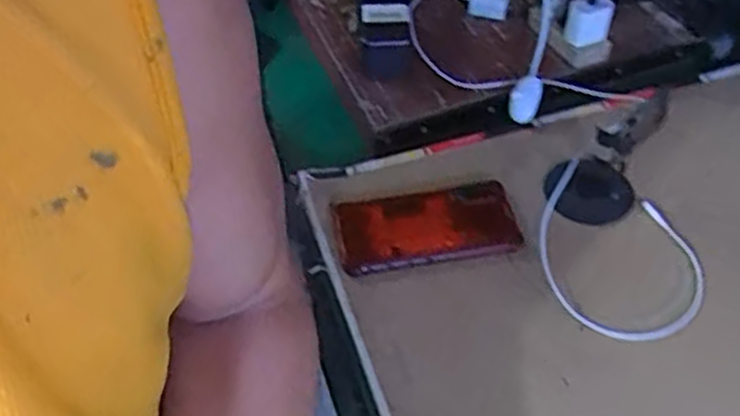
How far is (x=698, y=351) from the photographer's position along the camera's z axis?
1.921ft

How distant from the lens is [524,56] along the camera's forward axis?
794mm

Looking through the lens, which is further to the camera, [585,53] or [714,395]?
[585,53]

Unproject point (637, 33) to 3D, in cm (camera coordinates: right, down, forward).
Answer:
(32.1, -20.9, 86.0)

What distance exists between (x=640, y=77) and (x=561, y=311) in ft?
1.006

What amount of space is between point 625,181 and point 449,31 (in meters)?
0.293

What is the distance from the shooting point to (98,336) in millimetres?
251

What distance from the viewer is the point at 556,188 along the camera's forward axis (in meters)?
0.685

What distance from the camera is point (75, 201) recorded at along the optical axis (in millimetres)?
222

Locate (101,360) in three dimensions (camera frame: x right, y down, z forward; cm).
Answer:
(-9.6, 5.4, 25.6)

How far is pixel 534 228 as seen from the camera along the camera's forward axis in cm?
65.7

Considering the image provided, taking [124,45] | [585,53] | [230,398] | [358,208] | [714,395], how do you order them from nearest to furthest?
1. [124,45]
2. [230,398]
3. [714,395]
4. [358,208]
5. [585,53]

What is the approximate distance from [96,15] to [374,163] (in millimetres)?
526

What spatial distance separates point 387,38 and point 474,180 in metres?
0.176

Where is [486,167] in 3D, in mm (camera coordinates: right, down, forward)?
(115, -40, 709)

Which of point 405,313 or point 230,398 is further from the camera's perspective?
point 405,313

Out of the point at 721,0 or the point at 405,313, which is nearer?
the point at 405,313

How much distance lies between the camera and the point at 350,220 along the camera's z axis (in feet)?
2.188

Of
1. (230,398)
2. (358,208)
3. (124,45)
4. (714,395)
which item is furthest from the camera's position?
(358,208)

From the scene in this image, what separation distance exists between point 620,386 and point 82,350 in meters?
0.447

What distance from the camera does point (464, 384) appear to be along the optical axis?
57.6 cm

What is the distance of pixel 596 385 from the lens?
56.9 cm

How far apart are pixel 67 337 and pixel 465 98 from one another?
1.888 feet
